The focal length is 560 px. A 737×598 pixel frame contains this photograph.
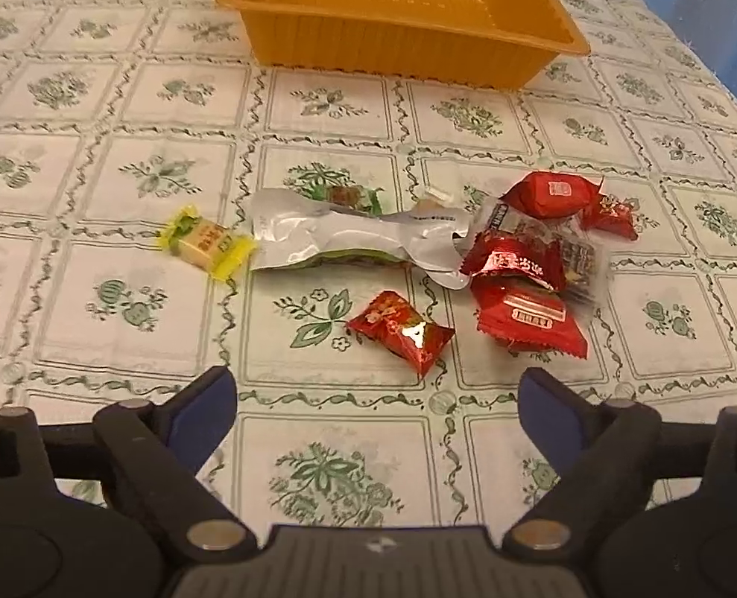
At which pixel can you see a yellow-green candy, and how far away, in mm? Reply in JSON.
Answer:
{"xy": [206, 243], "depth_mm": 272}

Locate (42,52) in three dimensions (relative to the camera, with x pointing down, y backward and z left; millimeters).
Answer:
(-191, -360, 265)

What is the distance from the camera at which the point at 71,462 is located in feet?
0.285

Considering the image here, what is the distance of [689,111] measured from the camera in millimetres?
464

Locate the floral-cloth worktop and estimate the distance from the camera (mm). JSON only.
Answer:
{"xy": [22, 158], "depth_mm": 296}

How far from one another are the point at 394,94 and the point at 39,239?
263mm

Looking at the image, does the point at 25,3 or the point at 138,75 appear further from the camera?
the point at 25,3

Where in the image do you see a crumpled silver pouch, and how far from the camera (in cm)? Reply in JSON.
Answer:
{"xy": [354, 240], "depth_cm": 27.6}

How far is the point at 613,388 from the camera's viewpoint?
0.894 ft

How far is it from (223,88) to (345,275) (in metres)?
0.178

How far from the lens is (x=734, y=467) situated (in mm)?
69

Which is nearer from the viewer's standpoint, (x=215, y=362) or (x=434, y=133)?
(x=215, y=362)

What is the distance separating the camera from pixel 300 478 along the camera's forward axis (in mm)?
225

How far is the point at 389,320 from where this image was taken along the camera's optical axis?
256mm

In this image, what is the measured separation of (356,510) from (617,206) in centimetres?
24.4

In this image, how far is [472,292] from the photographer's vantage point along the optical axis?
0.290 m

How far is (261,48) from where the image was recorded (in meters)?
0.365

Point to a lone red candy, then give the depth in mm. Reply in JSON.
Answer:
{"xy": [400, 333], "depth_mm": 252}

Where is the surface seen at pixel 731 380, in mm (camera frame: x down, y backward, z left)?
(56, -285, -219)

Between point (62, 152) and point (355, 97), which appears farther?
point (355, 97)

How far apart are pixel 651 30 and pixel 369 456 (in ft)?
2.008
